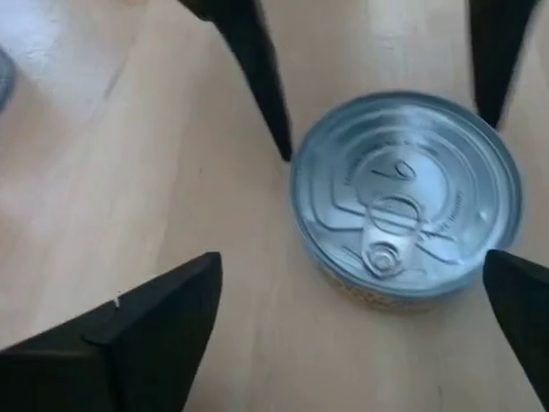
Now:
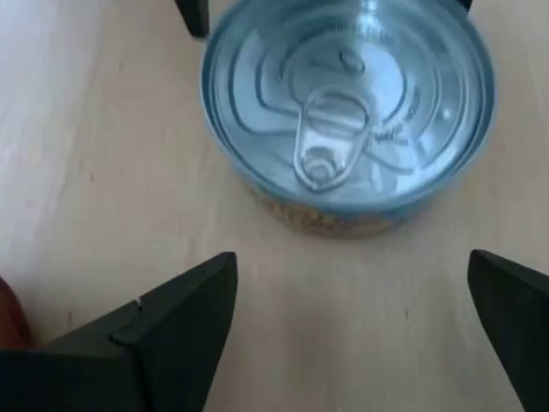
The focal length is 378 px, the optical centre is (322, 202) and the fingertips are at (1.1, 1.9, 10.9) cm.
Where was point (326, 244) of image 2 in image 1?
[379, 321]
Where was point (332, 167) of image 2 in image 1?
[393, 258]
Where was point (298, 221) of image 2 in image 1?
[361, 298]
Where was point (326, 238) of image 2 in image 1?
[378, 316]
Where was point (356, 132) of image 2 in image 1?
[410, 229]
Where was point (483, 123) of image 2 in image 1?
[514, 222]
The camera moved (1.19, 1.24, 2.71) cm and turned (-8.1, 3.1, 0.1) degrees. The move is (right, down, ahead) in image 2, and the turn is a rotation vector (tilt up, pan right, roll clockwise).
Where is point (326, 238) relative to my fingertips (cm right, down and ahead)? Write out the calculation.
In image 1: (378, 316)
Lens distortion: small
Without the rotation = (378, 316) rotated by (8.1, -3.1, -0.1) degrees = (356, 259)
Disparity in x = 356 − 326 = 30 px
Pixels from centre = 356 − 322 = 34 px
Depth = (focal length × move right − pixels from centre × move ahead) ÷ disparity = (378 × 1.19 − 34 × 2.71) ÷ 30 = (449.82 − 92.14) ÷ 30 = 357.68 ÷ 30 = 11.9 cm
Right of the camera = (x − centre x) × depth ÷ focal length = (326 − 322) × 11.9 ÷ 378 = 0.1 cm
Down from the camera = (y − centre y) × depth ÷ focal length = (238 − 202) × 11.9 ÷ 378 = 1.1 cm
Offset = (right, down, depth) − fingertips = (0.1, 1.1, 11.9) − (1.1, 1.9, 10.9) = (-1.0, -0.8, 1.0) cm
Between the fingers? maybe
